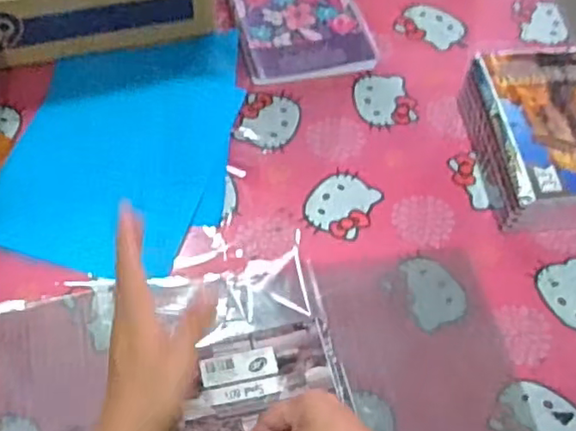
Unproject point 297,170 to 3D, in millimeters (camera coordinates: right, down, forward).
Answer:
(9, -44, 694)

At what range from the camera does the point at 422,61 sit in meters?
0.800

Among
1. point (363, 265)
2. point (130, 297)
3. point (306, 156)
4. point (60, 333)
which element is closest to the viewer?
point (130, 297)

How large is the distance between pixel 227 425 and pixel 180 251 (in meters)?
0.209

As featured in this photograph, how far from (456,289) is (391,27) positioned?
375mm

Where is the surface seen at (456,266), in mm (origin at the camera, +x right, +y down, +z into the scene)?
(173, 58, 638)

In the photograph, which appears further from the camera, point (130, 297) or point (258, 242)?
point (258, 242)

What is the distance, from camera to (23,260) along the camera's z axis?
0.611 m

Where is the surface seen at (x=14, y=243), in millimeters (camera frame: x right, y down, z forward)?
(-284, 32, 615)

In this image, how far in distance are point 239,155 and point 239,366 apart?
0.906 ft

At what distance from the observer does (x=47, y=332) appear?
0.557m

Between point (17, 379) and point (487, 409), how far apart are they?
1.439 feet

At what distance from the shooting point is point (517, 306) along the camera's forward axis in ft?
2.027

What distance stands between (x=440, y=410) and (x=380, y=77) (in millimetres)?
414

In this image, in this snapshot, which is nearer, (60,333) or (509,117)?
(60,333)

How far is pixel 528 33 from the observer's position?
0.841m

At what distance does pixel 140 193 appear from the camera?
0.660 m

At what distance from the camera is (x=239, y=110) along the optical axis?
72.6 centimetres

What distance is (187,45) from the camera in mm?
782

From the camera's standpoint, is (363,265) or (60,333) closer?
(60,333)

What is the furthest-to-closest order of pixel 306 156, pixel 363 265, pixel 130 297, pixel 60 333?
pixel 306 156, pixel 363 265, pixel 60 333, pixel 130 297

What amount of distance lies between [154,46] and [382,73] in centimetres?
28.2

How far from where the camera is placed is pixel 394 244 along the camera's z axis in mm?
646
